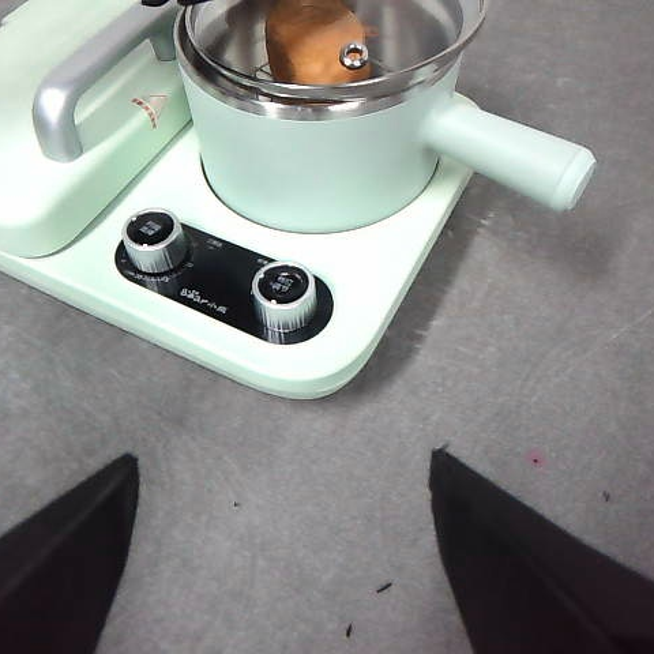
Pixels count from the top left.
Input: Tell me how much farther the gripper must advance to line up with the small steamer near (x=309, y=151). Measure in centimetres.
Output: 22.0 cm.
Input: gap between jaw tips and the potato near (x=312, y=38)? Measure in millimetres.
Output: 274 mm.
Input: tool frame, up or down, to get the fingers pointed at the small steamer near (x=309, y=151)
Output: Up.
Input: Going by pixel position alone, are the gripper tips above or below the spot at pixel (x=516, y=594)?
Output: Above.
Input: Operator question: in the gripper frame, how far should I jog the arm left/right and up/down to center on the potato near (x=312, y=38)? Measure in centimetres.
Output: 1.7 cm right, 9.5 cm up.
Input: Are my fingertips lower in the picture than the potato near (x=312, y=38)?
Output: Yes.
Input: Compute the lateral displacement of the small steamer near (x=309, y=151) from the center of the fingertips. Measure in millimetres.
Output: 14 mm right.
